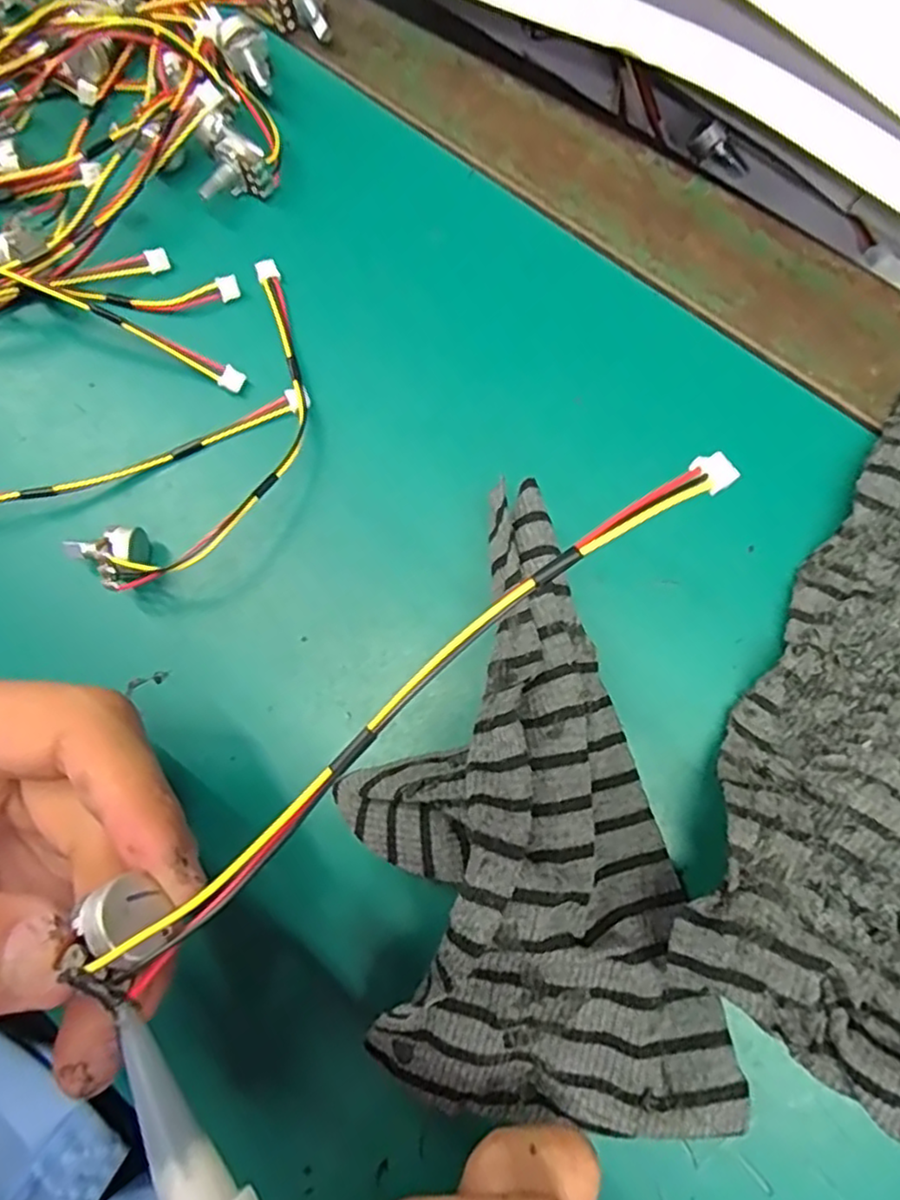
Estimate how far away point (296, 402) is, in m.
0.22
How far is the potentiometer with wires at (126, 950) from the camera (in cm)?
13.0
